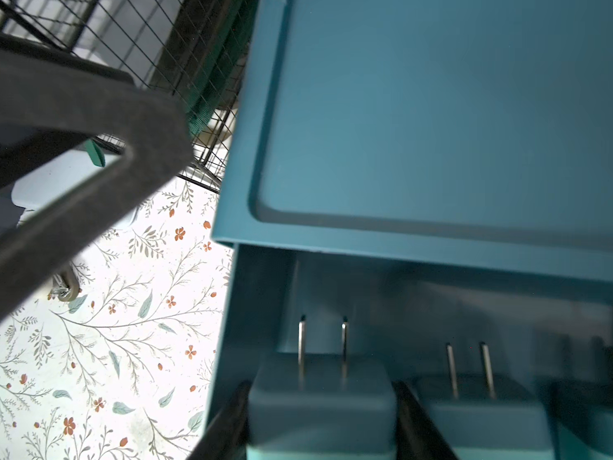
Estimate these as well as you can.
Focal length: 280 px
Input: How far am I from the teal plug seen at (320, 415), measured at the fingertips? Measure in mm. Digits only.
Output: 25
